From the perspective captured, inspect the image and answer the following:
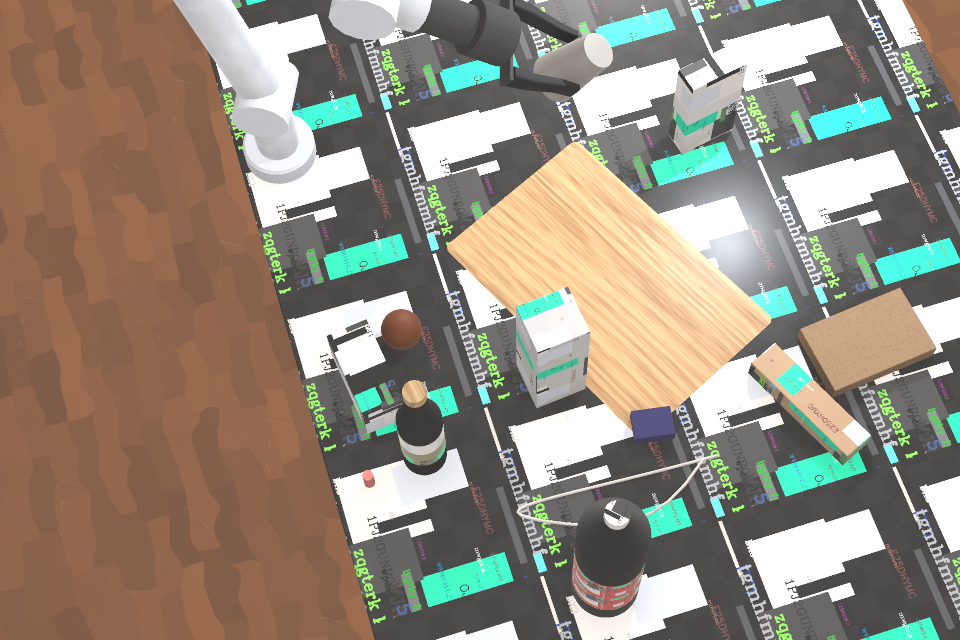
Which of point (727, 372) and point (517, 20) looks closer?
point (517, 20)

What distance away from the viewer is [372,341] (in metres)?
2.177

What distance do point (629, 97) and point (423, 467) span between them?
26.16 inches

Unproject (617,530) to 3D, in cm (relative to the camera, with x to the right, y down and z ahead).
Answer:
(15.7, 24.0, 182.7)

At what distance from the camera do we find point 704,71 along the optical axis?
221.2 centimetres

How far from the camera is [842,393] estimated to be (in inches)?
86.62

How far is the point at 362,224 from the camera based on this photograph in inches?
91.67

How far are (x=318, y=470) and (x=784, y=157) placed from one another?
1100 mm

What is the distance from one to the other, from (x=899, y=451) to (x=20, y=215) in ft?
6.103

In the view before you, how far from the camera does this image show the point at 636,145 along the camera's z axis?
2.371m

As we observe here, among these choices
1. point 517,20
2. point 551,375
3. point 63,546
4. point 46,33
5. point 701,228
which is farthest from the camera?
point 46,33

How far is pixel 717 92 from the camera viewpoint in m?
2.244

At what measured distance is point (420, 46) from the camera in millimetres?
2452

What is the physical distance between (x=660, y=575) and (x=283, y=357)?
1.176m

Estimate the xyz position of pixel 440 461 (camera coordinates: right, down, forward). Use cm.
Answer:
(-5.3, 19.0, 214.9)

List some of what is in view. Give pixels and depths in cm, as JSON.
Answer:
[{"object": "block", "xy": [652, 425], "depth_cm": 216.5}, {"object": "cup", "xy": [575, 62], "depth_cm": 202.8}]

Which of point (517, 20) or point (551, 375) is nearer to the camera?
point (517, 20)

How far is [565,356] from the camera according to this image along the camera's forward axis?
2.075m
